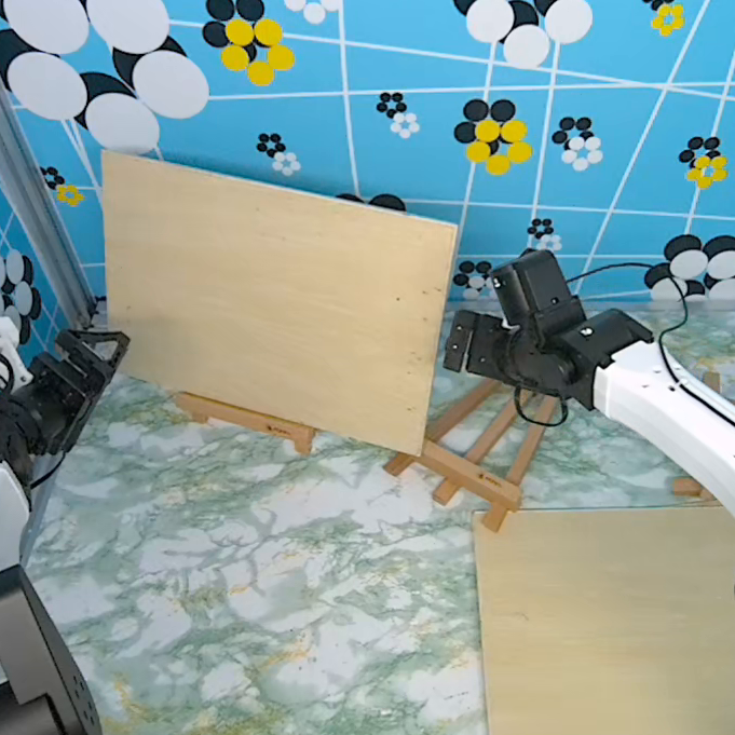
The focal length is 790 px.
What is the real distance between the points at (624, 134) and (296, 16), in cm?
44.5
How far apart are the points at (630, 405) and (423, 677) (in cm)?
42.1
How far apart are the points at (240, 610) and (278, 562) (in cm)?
7.1
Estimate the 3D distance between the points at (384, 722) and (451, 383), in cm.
47.2
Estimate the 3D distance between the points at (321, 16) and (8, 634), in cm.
74.9
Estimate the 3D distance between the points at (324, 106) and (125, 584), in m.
0.638
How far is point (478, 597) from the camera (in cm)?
91.8
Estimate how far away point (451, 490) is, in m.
1.015
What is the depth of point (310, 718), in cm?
84.9
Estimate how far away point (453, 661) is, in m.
0.884
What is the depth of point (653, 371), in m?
0.644
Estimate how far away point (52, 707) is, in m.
0.460
